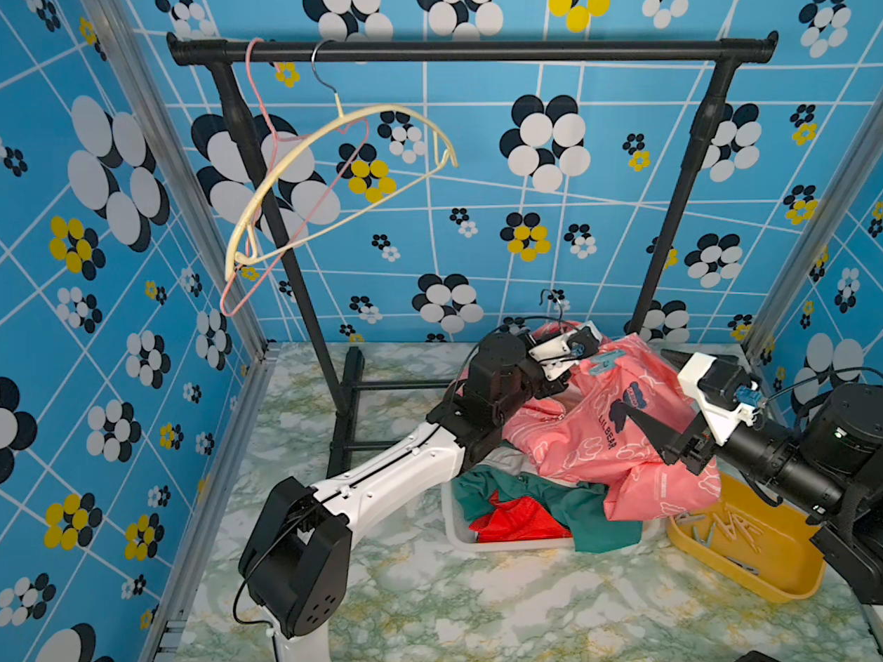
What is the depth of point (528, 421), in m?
0.815
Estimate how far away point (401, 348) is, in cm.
122.6
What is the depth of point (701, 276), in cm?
112.6
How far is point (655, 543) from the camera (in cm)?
92.3
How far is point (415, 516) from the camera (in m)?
0.959
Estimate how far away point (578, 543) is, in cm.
78.4
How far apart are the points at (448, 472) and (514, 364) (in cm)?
14.7
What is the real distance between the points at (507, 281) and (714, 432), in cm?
74.7
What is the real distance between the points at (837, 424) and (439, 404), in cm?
42.1
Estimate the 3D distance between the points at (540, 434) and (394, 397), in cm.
45.6
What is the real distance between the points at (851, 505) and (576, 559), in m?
0.542
